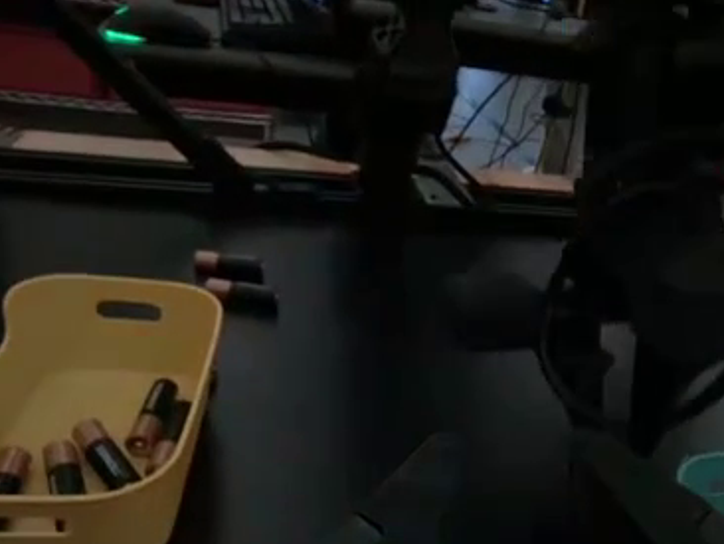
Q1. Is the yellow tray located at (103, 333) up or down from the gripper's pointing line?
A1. down

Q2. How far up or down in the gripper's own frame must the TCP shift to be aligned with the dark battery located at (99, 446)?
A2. down 3.7 inches

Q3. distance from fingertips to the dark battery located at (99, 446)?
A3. 10.2 inches

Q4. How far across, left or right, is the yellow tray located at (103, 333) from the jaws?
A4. left 7.7 inches

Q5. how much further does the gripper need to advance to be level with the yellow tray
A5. 9.3 inches

